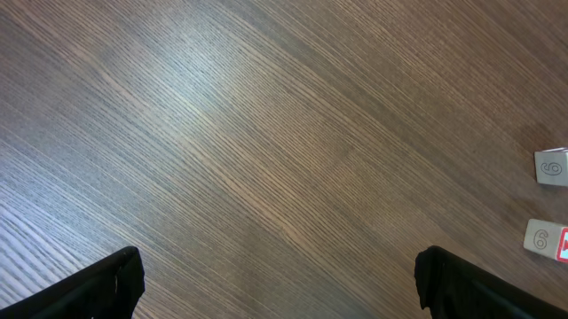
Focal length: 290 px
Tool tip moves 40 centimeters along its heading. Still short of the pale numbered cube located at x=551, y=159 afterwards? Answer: no
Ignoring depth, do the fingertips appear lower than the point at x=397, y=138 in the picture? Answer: yes
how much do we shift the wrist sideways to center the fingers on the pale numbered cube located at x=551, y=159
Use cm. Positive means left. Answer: -23.8
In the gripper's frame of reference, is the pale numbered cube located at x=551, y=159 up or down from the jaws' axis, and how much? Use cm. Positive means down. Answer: 3.9
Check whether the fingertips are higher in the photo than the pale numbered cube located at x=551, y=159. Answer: no
